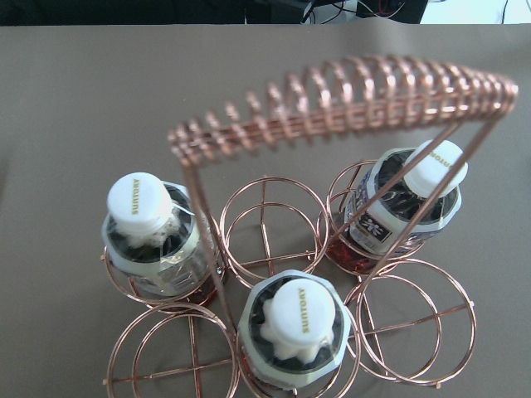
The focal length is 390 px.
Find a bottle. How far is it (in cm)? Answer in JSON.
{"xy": [294, 327], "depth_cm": 17.7}
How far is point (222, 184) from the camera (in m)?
0.438
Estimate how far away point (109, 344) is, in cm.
36.7
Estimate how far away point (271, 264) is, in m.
0.405
